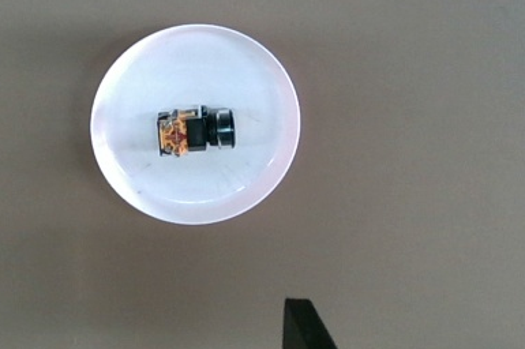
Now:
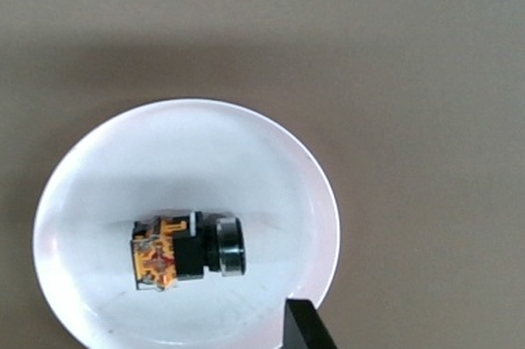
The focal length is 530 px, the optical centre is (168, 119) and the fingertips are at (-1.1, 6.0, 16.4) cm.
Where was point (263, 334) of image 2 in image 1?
[245, 198]
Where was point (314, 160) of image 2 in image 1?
[285, 72]
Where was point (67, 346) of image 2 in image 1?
[109, 202]
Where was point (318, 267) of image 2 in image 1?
[284, 149]
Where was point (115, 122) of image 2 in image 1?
[147, 40]
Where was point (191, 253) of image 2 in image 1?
[198, 131]
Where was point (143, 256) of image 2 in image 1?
[165, 132]
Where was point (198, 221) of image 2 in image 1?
[203, 111]
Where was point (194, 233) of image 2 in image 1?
[200, 117]
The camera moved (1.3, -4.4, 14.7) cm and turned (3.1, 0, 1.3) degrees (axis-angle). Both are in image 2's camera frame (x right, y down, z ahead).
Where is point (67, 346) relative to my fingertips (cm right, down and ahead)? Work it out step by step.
Match in image 1: (109, 202)
Lens distortion: small
Without the rotation = (109, 202) rotated by (-3.1, 0, -1.3) degrees = (111, 233)
Disparity in y = 233 - 346 = -113 px
Pixels from centre = 233 - 119 = 114 px
Depth = (focal length * move down - pixels from centre * move ahead) / disparity = (530 * (-4.4) - 114 * 14.7) / (-113) = (-2332 - 1675.8) / (-113) = -4007.8 / (-113) = 35.5 cm
Right of the camera ≈ -6.8 cm
Down from the camera ≈ 15.4 cm
From the fingertips = (right, down, depth) - fingertips = (-6.8, 15.4, 35.5) - (-1.1, 6.0, 16.4) = (-5.7, 9.4, 19.1) cm
Is that point where the fingertips would close? no
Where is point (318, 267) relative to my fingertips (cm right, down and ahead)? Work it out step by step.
Match in image 1: (284, 149)
Lens distortion: small
Without the rotation = (284, 149) rotated by (-3.1, 0, -1.3) degrees = (285, 175)
Disparity in y = 175 - 267 = -92 px
Pixels from centre = 175 - 119 = 56 px
Depth = (focal length * move down - pixels from centre * move ahead) / disparity = (530 * (-4.4) - 56 * 14.7) / (-92) = (-2332 - 823.2) / (-92) = -3155.2 / (-92) = 34.3 cm
Right of the camera = (x - centre x) * depth / focal length = (318 - 168) * 34.3 / 530 = 9.7 cm
Down from the camera = (y - centre y) * depth / focal length = (267 - 119) * 34.3 / 530 = 9.6 cm
From the fingertips = (right, down, depth) - fingertips = (9.7, 9.6, 34.3) - (-1.1, 6.0, 16.4) = (10.8, 3.6, 17.9) cm
Is that point where the fingertips would close? no
